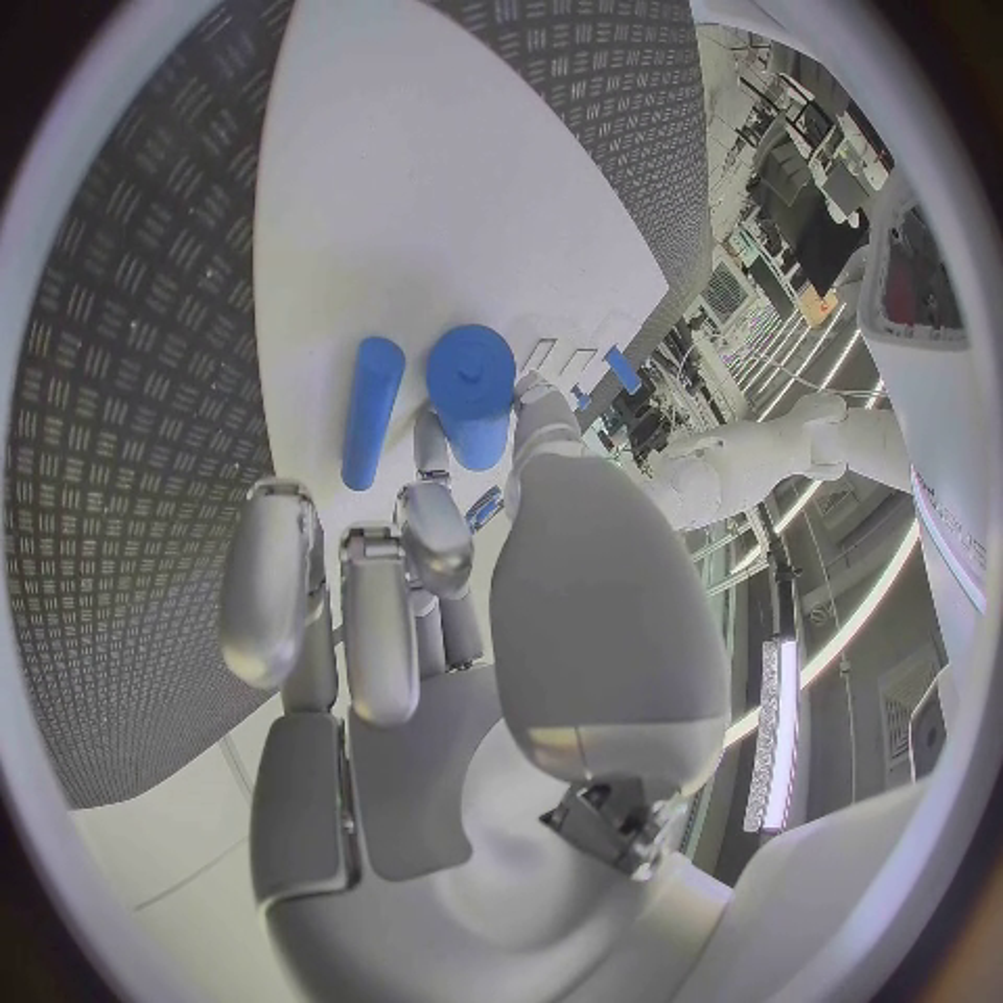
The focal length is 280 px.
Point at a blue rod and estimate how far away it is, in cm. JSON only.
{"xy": [372, 410], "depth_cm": 8.5}
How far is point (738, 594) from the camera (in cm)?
224.5
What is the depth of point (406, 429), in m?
0.129
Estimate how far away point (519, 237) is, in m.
0.086
